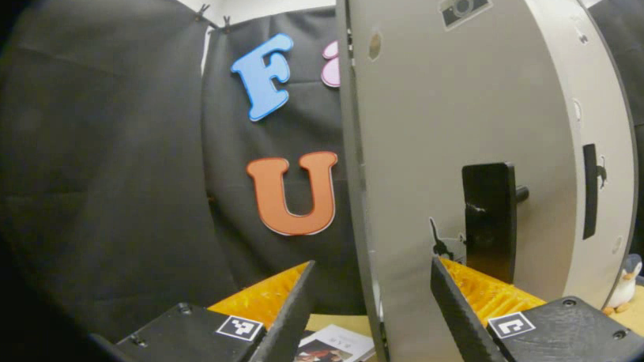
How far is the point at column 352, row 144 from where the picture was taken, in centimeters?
Roughly 30.5 cm.

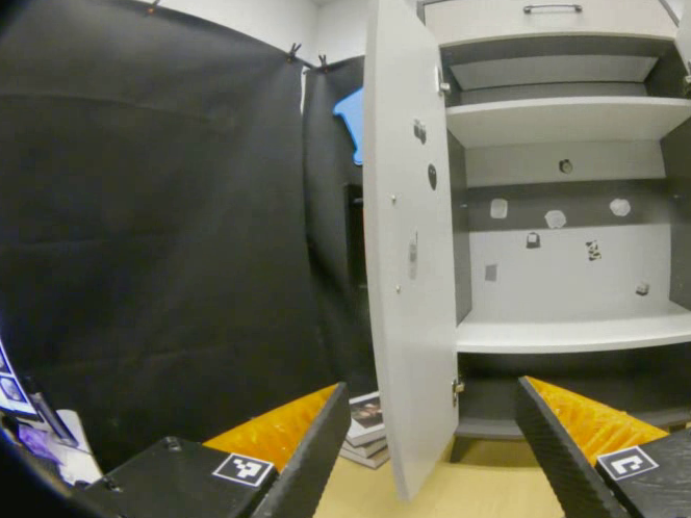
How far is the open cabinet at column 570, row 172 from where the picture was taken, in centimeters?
Roughly 57.7 cm.

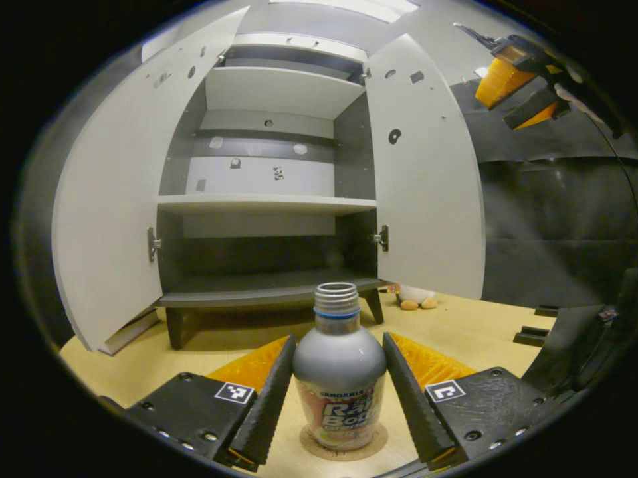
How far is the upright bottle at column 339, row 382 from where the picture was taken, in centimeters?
Roughly 9.1 cm.

